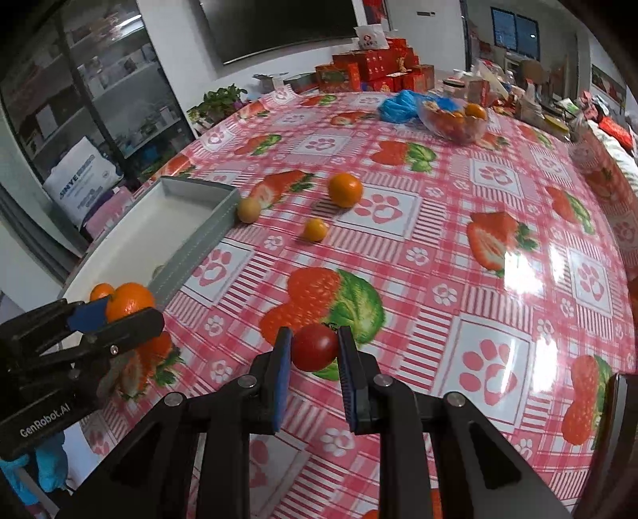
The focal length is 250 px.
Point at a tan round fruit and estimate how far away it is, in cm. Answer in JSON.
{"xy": [249, 209], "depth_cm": 24.2}
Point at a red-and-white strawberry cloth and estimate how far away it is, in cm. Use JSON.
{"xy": [503, 335], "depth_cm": 13.1}
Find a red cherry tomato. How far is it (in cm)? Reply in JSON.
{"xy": [315, 345], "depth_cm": 10.9}
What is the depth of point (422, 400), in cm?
7.2
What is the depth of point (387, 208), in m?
0.227
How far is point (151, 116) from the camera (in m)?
1.002
